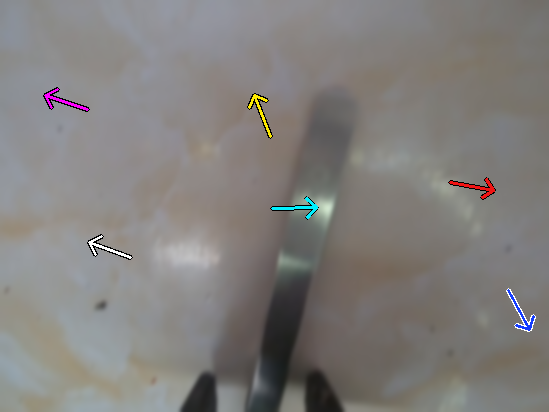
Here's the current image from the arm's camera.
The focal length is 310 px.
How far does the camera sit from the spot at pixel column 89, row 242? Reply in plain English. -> About 3.4 inches from the camera.
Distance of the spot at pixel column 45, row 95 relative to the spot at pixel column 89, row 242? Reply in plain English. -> 1.5 inches
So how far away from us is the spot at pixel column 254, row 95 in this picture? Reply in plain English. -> Maybe 2.7 inches.
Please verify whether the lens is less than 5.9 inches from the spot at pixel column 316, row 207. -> Yes
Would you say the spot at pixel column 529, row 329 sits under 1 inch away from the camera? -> No
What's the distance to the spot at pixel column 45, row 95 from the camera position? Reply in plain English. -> Its depth is about 2.9 inches.
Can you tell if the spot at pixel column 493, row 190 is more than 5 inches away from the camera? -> No
